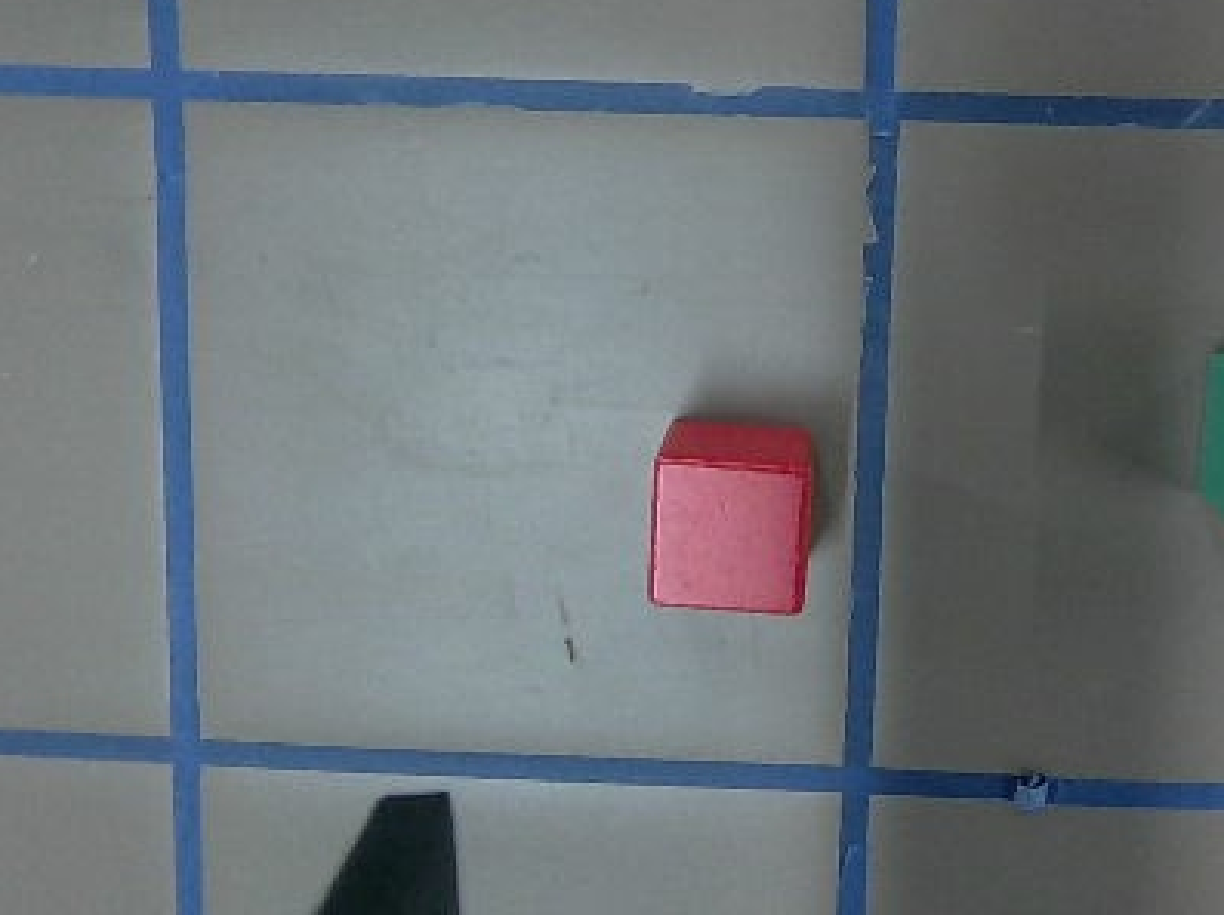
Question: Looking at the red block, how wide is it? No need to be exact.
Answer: Roughly 2 inches

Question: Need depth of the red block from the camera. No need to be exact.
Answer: Roughly 17 inches

